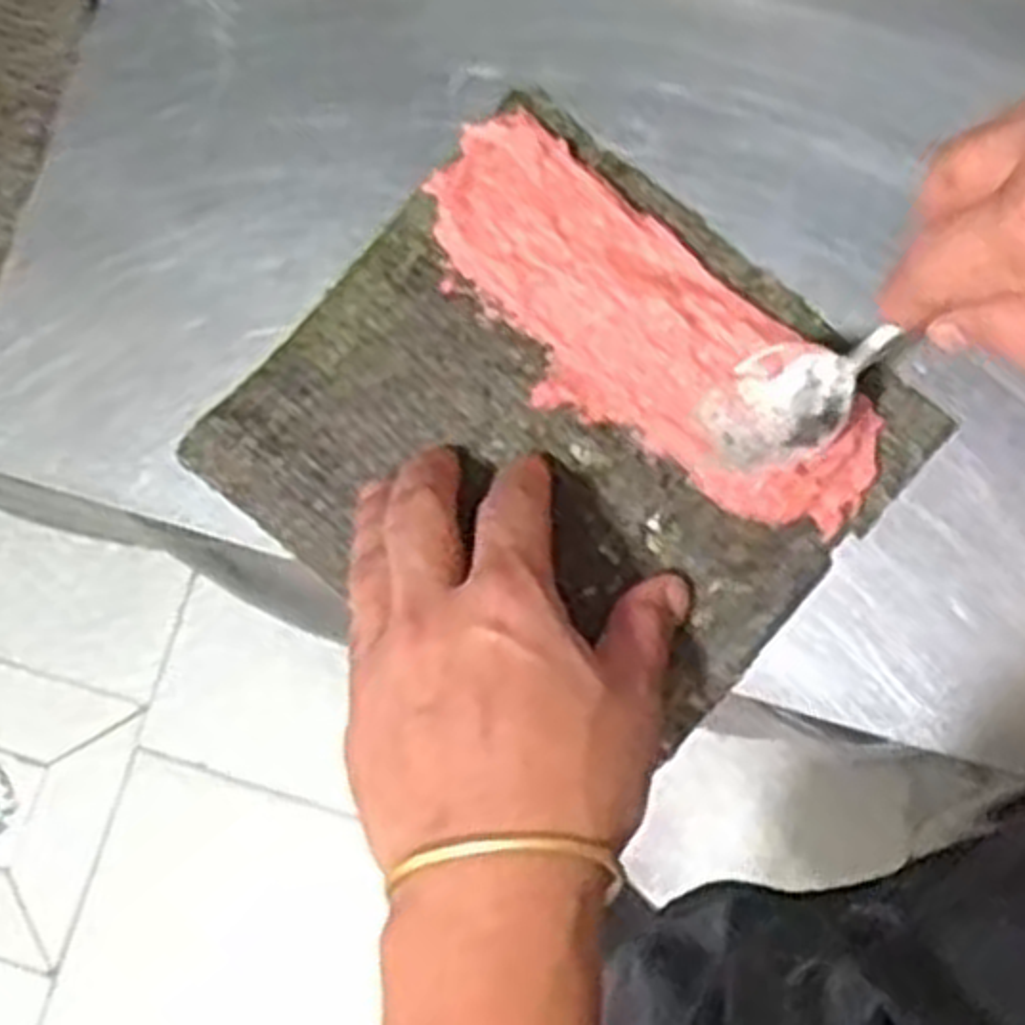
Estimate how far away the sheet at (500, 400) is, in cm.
50.1
